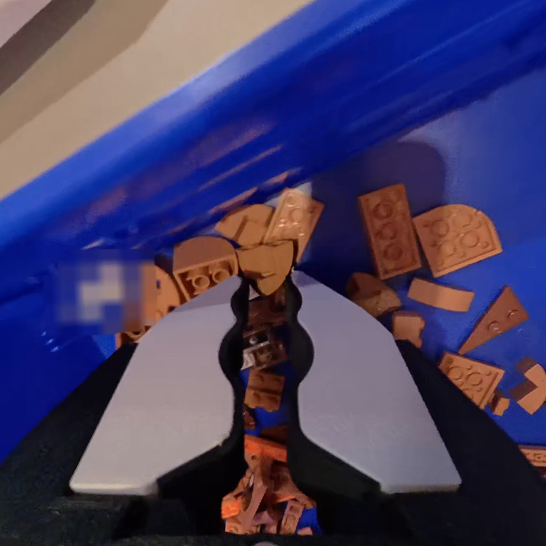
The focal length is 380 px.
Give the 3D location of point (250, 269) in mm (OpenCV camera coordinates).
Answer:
(-8, 0, 144)

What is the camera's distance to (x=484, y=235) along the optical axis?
139 mm

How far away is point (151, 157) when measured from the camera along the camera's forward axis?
54 mm

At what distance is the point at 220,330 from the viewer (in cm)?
9.8

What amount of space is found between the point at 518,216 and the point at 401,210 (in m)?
0.041

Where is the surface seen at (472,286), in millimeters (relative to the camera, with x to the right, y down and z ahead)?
(76, 6, 147)

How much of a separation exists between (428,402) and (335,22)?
0.221 feet

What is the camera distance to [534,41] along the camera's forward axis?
0.093 m

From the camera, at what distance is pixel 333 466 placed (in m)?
0.064

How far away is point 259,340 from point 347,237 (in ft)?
0.179

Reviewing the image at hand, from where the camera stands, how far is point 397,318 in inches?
5.78

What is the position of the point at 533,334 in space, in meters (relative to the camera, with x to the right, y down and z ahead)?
(0.101, 0.025, 0.147)

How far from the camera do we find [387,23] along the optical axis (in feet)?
0.160

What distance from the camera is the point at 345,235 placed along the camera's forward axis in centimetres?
14.9

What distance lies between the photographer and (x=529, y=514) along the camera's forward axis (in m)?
0.056
